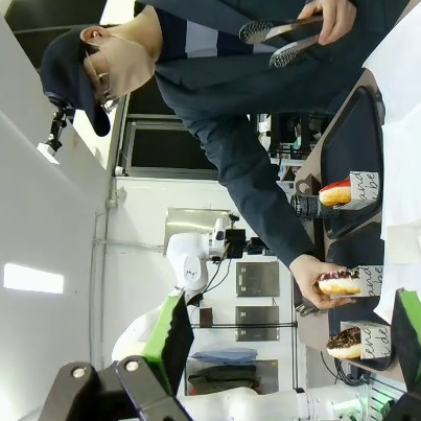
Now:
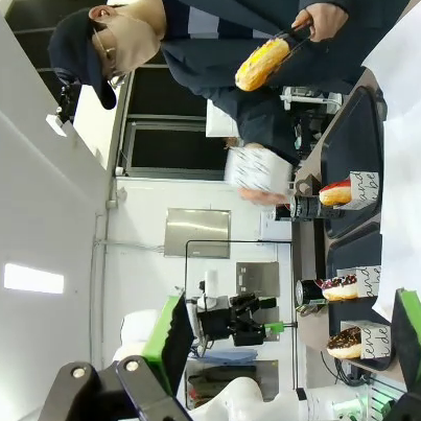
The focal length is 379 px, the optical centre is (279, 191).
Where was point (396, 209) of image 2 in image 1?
[396, 209]
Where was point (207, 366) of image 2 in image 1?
[207, 365]
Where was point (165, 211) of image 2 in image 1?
[165, 211]
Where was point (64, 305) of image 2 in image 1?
[63, 305]
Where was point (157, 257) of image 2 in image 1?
[156, 257]
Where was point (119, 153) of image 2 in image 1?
[119, 152]
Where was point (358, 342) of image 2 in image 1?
[358, 342]
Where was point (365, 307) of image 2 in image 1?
[365, 308]
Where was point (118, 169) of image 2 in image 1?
[118, 169]
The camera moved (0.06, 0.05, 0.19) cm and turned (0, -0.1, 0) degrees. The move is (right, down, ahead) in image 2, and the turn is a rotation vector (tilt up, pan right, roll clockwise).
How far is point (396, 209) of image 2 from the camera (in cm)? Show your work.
Same point in image 1: (396, 209)
Lens distortion: small
Without the rotation = (396, 209) rotated by (0, 0.1, 0) degrees = (397, 209)
Disparity in x = 397 − 396 = 1 px, too small to triangulate
Depth ≈ 53.2 cm
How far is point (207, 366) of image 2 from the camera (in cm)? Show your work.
Same point in image 1: (207, 365)
Lens distortion: too large to triangulate
Depth ≈ 341.1 cm
